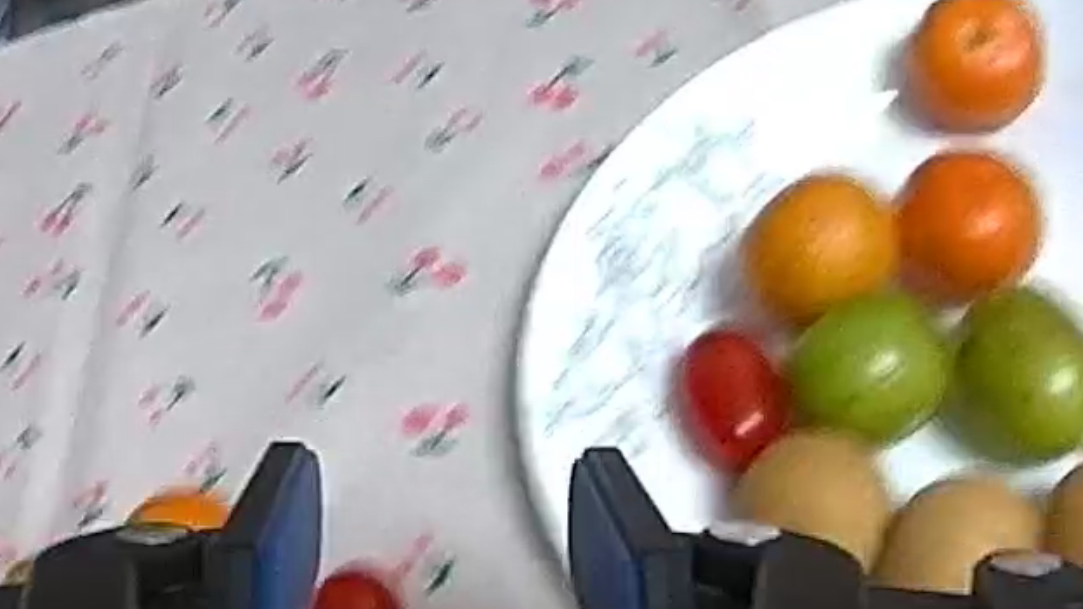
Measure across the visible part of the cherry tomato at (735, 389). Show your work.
Real size ~ 2.1 cm
Edges: (691, 432), (770, 357)
Size in pixels = sqrt((770 - 691)**2 + (432 - 357)**2) = 109 px
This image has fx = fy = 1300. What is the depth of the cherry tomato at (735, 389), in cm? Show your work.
Depth = focal length * real size / size in pixels = 1300 * 2.1 / 109 = 25.0 cm
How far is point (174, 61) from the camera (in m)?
0.42
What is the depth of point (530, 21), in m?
0.38
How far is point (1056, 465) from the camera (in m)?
0.22
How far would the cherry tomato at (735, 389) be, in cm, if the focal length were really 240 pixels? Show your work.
Depth = focal length * real size / size in pixels = 240 * 2.1 / 109 = 4.6 cm
